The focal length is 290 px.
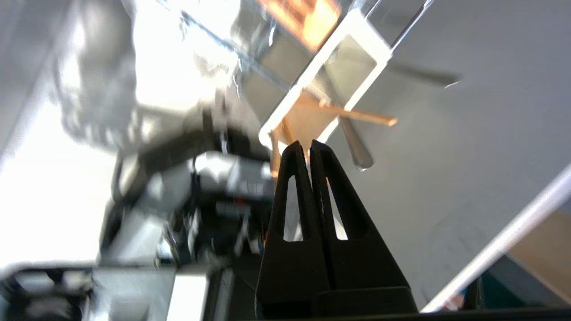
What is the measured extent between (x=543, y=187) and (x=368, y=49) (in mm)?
228

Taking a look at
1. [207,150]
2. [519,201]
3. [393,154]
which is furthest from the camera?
[207,150]

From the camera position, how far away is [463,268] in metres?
0.226

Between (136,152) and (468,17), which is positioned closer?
(468,17)

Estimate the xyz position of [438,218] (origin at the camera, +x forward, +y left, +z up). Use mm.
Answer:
(255, -137, -49)

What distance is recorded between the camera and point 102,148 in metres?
0.845

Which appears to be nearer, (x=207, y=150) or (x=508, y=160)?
(x=508, y=160)

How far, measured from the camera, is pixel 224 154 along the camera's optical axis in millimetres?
712

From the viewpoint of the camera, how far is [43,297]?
0.388 metres

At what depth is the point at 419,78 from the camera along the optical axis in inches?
13.33

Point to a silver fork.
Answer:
(357, 147)

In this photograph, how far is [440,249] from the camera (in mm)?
244

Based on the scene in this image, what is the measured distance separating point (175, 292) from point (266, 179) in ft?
1.157

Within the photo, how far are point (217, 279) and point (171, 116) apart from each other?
0.538 meters

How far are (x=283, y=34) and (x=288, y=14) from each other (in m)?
0.028

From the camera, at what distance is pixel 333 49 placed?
334 mm

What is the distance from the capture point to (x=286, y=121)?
363 millimetres

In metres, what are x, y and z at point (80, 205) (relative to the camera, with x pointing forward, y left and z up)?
(0.906, 0.640, -0.133)
